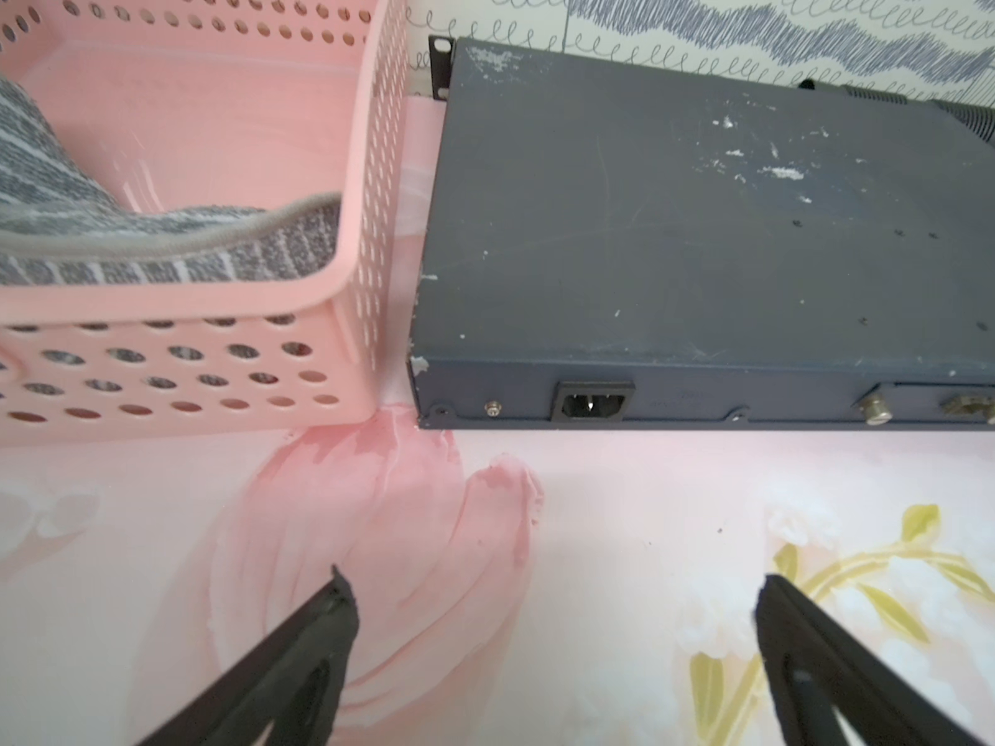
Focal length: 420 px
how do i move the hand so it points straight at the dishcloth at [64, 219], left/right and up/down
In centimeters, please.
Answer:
left: 21.4 and up: 5.9
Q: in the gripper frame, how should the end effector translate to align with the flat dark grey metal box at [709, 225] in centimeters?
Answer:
right: 8.0 and up: 4.9
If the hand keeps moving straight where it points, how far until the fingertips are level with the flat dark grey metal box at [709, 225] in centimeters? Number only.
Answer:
16.6
